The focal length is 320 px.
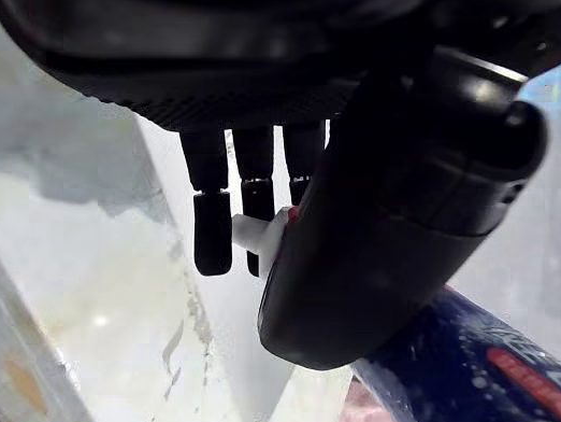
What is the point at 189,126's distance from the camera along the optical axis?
86 millimetres

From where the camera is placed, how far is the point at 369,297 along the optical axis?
0.212ft

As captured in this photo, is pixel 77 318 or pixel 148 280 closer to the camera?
pixel 77 318

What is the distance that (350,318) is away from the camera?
6.9 cm

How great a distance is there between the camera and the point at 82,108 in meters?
0.153

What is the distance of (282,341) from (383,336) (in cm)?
2.5

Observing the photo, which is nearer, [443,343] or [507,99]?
[507,99]

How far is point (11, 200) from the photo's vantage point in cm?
13.0

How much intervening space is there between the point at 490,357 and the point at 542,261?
513 mm

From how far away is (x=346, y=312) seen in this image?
0.068 meters

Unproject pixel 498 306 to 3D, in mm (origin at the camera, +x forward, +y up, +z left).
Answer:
(517, -154, -351)

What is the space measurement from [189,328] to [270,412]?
0.186m

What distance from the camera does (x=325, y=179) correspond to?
0.184ft

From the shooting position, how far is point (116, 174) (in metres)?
0.170

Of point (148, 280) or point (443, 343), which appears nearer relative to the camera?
point (443, 343)

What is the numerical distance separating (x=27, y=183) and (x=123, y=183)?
4.4 centimetres

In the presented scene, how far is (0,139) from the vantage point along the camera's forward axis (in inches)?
4.96

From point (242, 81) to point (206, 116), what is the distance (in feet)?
0.071

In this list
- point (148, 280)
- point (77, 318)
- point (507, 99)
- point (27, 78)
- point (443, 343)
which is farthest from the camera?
point (148, 280)

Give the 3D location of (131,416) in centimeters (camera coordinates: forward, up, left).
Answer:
(18.4, -11.7, 8.5)

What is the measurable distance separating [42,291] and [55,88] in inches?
3.40

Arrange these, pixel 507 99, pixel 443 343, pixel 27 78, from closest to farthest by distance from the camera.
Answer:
pixel 507 99 → pixel 443 343 → pixel 27 78

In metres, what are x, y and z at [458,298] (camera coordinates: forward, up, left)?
(0.083, -0.023, -0.046)
